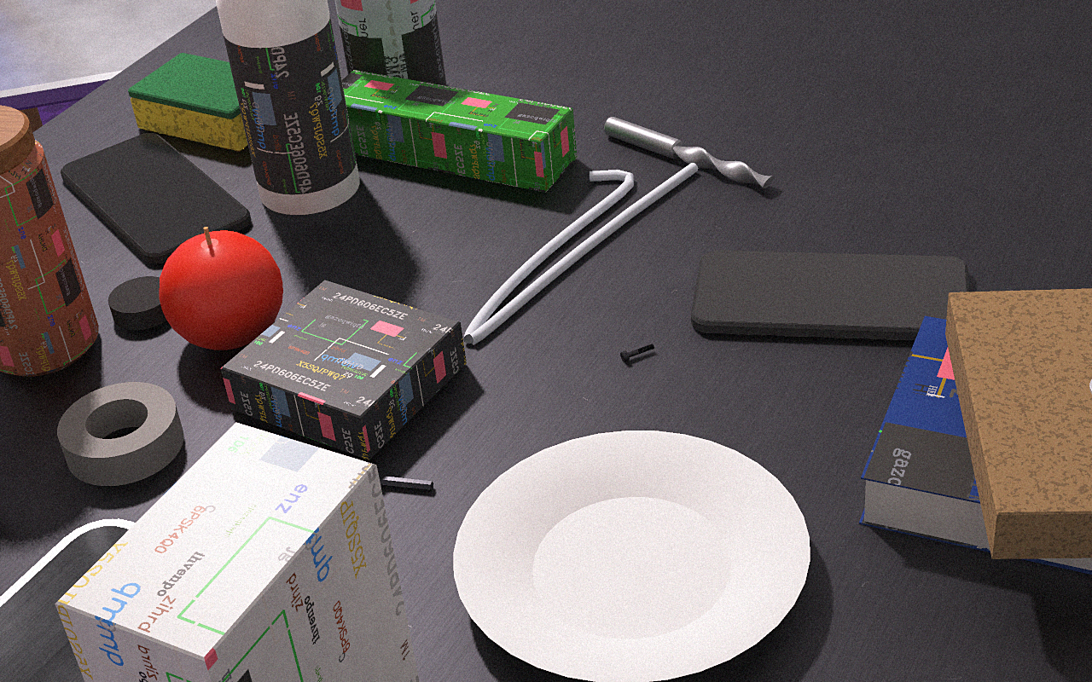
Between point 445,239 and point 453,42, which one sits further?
point 453,42

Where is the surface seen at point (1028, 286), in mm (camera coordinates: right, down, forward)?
(264, -30, 887)

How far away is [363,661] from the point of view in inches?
22.64

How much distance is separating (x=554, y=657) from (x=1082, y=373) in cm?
27.4

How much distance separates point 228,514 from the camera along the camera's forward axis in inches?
21.14

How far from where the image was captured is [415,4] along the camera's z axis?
3.477ft

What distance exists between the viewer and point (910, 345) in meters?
0.85

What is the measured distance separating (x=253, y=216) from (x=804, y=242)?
34.3cm

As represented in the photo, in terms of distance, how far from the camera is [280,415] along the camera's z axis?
0.84 meters

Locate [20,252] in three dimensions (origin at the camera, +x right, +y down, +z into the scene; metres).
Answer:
(-0.276, -0.046, 0.847)

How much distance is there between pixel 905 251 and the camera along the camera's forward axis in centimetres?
92.3

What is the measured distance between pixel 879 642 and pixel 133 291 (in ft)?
1.57

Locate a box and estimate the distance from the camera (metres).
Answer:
[345, 367], 0.832 metres

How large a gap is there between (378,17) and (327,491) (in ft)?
1.89

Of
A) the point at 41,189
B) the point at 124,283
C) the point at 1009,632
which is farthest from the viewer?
the point at 124,283

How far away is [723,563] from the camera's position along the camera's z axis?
0.73m

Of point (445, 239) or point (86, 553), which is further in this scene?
point (445, 239)

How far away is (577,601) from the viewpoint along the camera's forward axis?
0.72m
